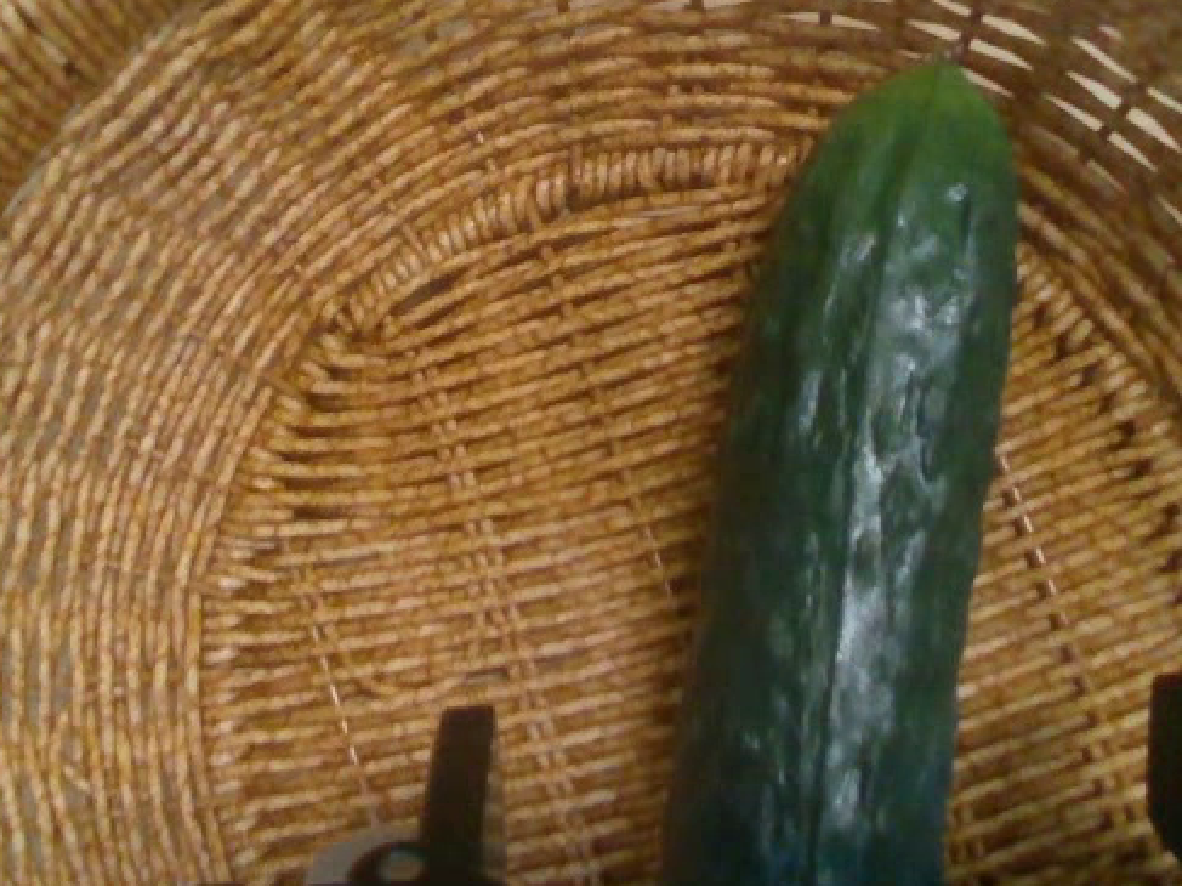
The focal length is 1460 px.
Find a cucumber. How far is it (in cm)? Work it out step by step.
Position in the image: (855, 455)
Edge pixels: (716, 508), (979, 540)
Span in the image = sqrt((979 - 716)^2 + (540 - 508)^2) = 265 px
Physical span ≈ 3.9 cm
Depth = focal length * physical span / span in the image = 1460 * 3.9 / 265 = 21.5 cm
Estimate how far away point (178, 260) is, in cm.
24.1
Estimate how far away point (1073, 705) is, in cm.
23.1
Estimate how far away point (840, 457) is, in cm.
21.0
